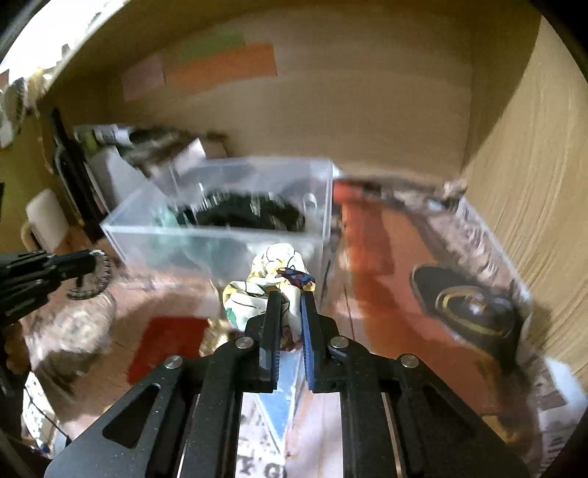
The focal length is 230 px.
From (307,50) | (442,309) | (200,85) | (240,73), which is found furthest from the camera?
(200,85)

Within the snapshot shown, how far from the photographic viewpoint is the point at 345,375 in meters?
0.062

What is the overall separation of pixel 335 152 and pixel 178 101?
12.82 inches

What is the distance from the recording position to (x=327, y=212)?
0.624 ft

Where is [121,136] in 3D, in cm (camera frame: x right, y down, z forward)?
(-28.7, -18.5, 28.1)

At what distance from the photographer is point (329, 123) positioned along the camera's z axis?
322 millimetres

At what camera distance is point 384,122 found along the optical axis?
29.3 centimetres

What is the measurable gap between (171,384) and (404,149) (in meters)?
0.392

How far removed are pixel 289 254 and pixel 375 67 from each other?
12.09 inches

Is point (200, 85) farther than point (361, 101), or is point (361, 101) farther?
point (200, 85)

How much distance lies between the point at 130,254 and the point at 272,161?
0.221 m

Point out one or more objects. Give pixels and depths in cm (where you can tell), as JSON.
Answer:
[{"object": "white patterned cloth scrunchie", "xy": [265, 279], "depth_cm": 13.7}, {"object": "braided band", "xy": [102, 281]}, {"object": "black band", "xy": [243, 213]}, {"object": "clear bin", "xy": [221, 239]}]

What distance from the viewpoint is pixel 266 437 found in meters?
0.105

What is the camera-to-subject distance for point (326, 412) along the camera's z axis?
11.6 centimetres

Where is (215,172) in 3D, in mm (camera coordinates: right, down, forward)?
(-110, -108, 322)

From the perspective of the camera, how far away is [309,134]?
34.4cm

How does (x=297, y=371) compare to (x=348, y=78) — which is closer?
(x=297, y=371)

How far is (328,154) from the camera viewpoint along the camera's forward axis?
1.174ft
